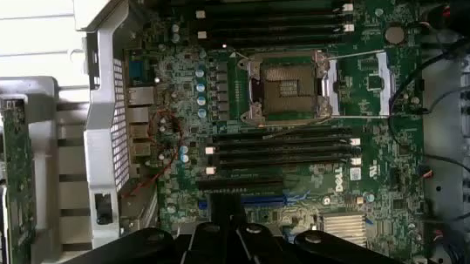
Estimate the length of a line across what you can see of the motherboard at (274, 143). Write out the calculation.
Physical span ≈ 23.6 cm
Edges: (273, 2), (275, 224)
Span in the image = √((275 - 273)² + (224 - 2)²) = 222 px
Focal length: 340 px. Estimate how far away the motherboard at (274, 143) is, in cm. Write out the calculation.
Depth = focal length · physical span / span in the image = 340 · 23.6 / 222 = 36.1 cm
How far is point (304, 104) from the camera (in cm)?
36.1
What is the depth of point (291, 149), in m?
0.36
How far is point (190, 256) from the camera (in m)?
0.09
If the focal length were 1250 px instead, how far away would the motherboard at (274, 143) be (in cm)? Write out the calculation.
Depth = focal length · physical span / span in the image = 1250 · 23.6 / 222 = 132.9 cm
